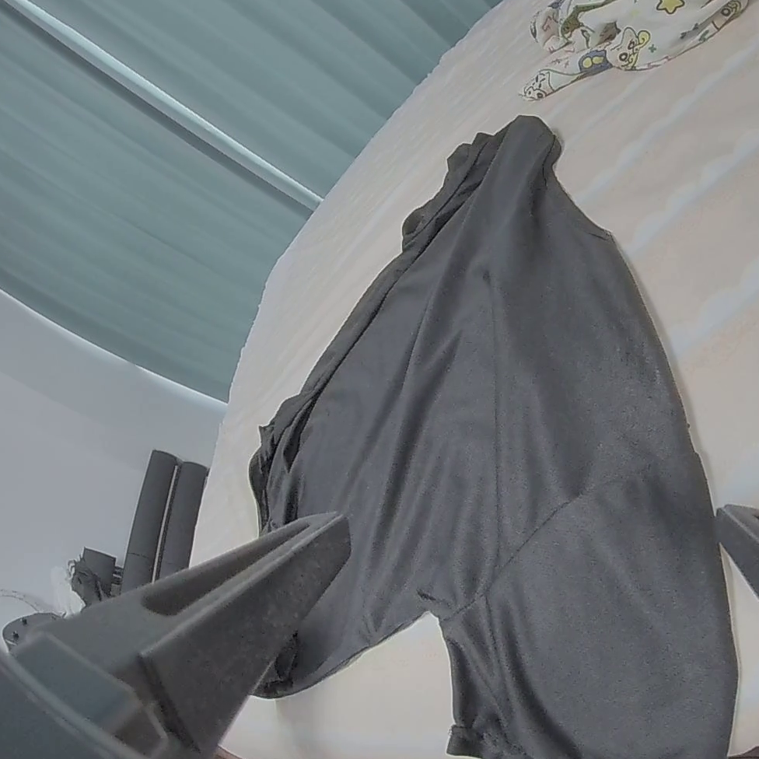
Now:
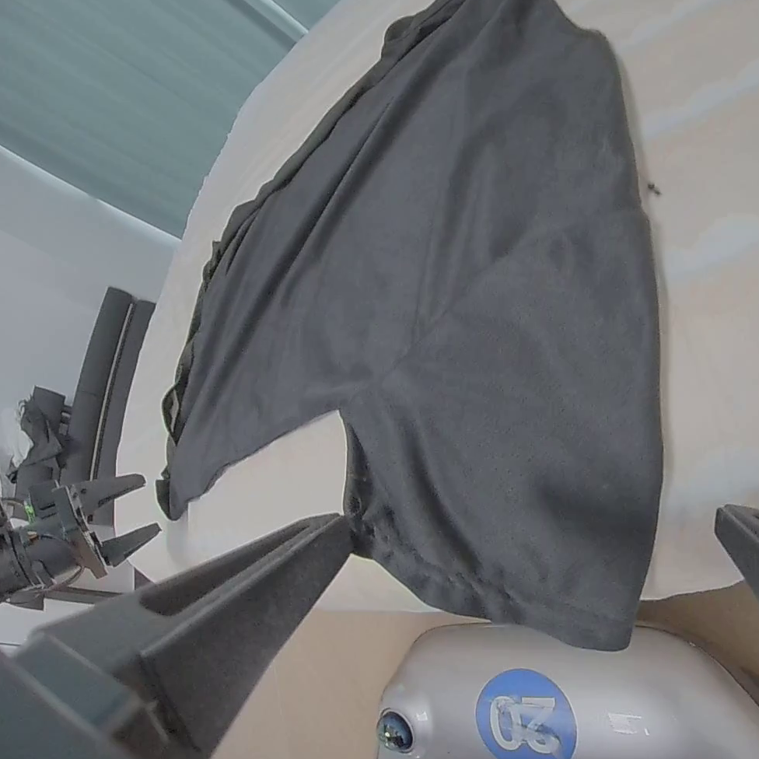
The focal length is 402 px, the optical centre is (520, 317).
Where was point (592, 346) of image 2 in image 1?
[664, 577]
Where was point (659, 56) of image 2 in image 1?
[672, 258]
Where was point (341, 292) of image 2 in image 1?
[414, 506]
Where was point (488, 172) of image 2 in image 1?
[537, 396]
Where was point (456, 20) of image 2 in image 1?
[472, 207]
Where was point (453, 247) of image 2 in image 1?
[518, 474]
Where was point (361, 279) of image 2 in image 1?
[432, 496]
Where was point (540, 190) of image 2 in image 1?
[590, 422]
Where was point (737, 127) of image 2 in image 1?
[758, 337]
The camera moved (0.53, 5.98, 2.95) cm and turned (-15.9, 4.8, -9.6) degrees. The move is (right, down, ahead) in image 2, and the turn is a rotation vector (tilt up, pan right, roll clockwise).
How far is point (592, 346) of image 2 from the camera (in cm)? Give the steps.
In image 1: (664, 577)
Lens distortion: too large to triangulate
Estimated depth: about 14.0 cm
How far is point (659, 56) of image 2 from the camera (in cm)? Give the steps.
In image 1: (672, 258)
Lens distortion: too large to triangulate
Estimated depth: about 19.0 cm
